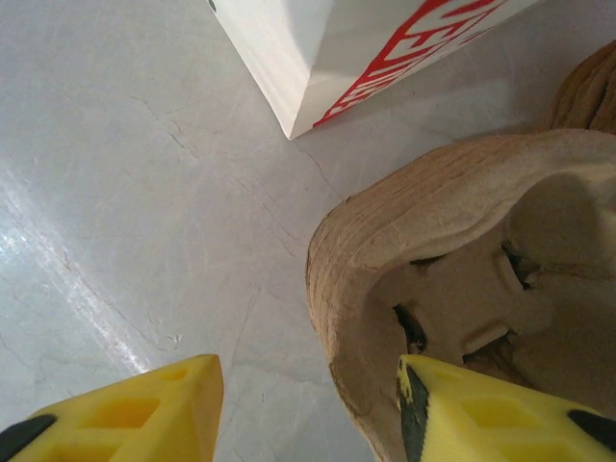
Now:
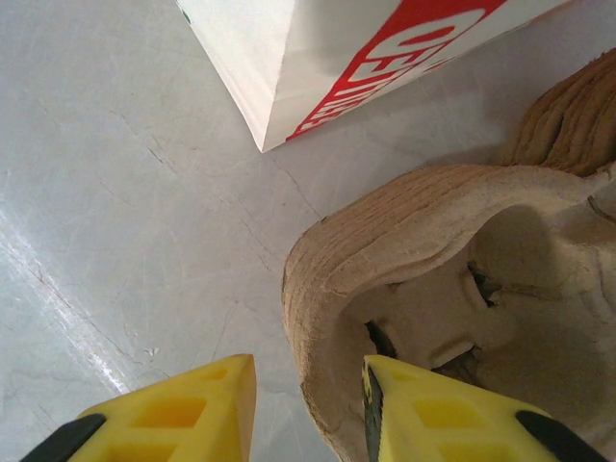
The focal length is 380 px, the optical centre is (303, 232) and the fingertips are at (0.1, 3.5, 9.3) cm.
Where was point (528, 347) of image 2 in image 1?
[570, 332]
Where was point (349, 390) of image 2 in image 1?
[380, 373]
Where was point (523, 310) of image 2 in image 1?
[563, 292]
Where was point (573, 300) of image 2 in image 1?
out of view
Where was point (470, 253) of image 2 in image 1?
[504, 232]
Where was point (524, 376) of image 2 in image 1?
[564, 362]
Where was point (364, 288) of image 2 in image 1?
[394, 263]
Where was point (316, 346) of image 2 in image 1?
[345, 325]
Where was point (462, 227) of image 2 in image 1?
[501, 196]
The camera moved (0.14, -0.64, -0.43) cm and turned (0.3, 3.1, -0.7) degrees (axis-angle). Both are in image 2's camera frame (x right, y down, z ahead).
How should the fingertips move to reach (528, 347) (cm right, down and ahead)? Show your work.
Match in image 1: (570, 332)
Lens distortion: small, but the shift is too small to rely on once the turn is undone
Depth by eye ≈ 13.9 cm
Right of the camera ≈ 8.4 cm
Down from the camera ≈ 4.3 cm
Offset = (right, down, depth) − fingertips = (8.4, 4.3, 13.9) − (0.1, 3.5, 9.3) = (8.3, 0.8, 4.6) cm
Between the fingers? no
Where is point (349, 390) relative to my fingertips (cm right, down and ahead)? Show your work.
Match in image 1: (380, 373)
Lens distortion: small
With the camera's turn undone = (380, 373) rotated by (-0.3, -3.1, 0.7) degrees = (357, 375)
Parallax in y = 375 − 390 = -15 px
Pixels from centre = 375 − 232 = 143 px
Depth = (focal length × move down − pixels from centre × move ahead) / parallax = (380 × (-0.64) − 143 × (-0.43)) / (-15) = (-243.2 − (-61.49)) / (-15) = -181.71 / (-15) = 12.1 cm
Right of the camera = (x − centre x) × depth / focal length = (349 − 303) × 12.1 / 380 = 1.5 cm
Down from the camera = (y − centre y) × depth / focal length = (390 − 232) × 12.1 / 380 = 5.0 cm
Offset = (right, down, depth) − fingertips = (1.5, 5.0, 12.1) − (0.1, 3.5, 9.3) = (1.4, 1.5, 2.8) cm
Between the fingers? no
